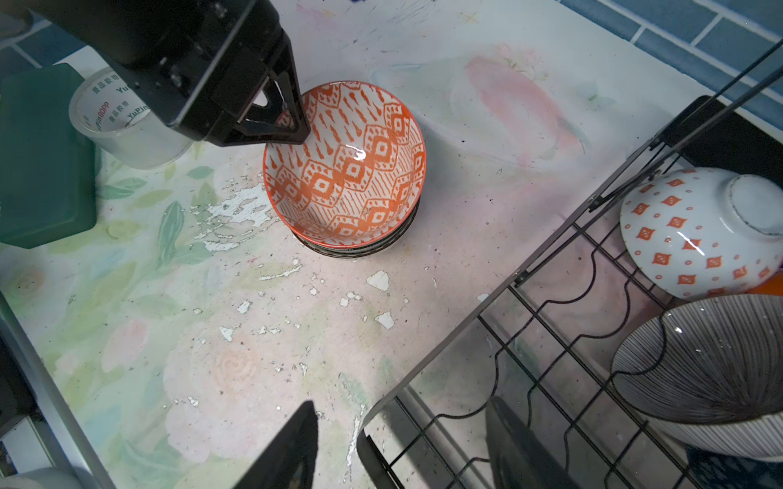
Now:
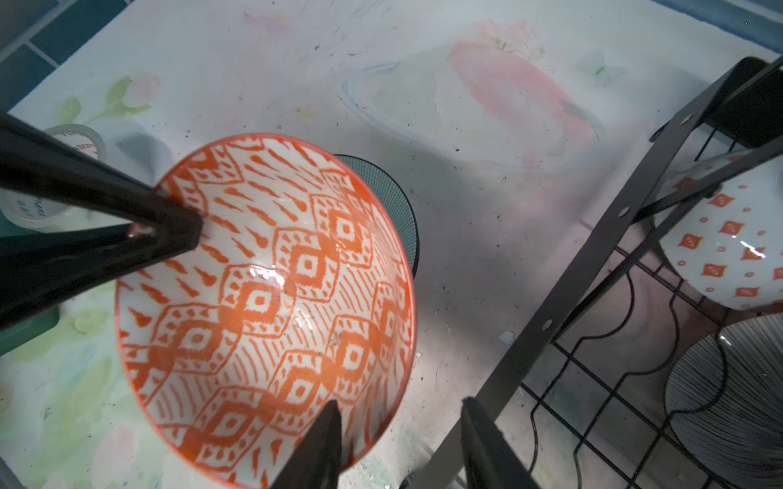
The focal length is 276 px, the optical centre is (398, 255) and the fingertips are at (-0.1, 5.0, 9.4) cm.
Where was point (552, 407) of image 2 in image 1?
[514, 353]
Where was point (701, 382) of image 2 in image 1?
[643, 354]
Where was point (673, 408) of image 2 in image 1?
[616, 370]
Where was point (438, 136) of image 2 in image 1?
[448, 127]
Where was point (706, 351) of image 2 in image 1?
[651, 330]
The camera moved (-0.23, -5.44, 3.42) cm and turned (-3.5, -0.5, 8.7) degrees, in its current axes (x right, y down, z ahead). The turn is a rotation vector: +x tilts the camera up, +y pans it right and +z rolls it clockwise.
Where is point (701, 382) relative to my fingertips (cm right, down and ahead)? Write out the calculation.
In image 1: (643, 354)
Lens distortion: small
Corrected for the turn = (643, 354) rotated by (3.5, 0.5, -8.7) degrees = (654, 298)
Parallax in y = 298 - 382 = -84 px
Pixels from centre = 298 - 255 = 43 px
Depth = (focal length * move down - pixels from centre * move ahead) / parallax = (276 * (-5.44) - 43 * 3.42) / (-84) = (-1501.44 - 147.06) / (-84) = -1648.5 / (-84) = 19.6 cm
Right of the camera ≈ 21.6 cm
Down from the camera ≈ 8.4 cm
From the fingertips = (right, down, depth) - fingertips = (21.6, 8.4, 19.6) - (-0.1, 5.0, 9.4) = (21.7, 3.4, 10.2) cm
Between the fingers? no
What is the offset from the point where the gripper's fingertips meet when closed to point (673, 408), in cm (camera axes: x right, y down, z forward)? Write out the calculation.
In image 1: (616, 370)
Lens distortion: small
Corrected for the turn = (616, 370) rotated by (3.5, 0.5, -8.7) degrees = (629, 318)
Parallax in y = 318 - 408 = -90 px
Pixels from centre = 318 - 255 = 63 px
Depth = (focal length * move down - pixels from centre * move ahead) / parallax = (276 * (-5.44) - 63 * 3.42) / (-90) = (-1501.44 - 215.46) / (-90) = -1716.9 / (-90) = 19.1 cm
Right of the camera ≈ 19.1 cm
Down from the camera ≈ 9.9 cm
From the fingertips = (right, down, depth) - fingertips = (19.1, 9.9, 19.1) - (-0.1, 5.0, 9.4) = (19.2, 4.9, 9.7) cm
Between the fingers? no
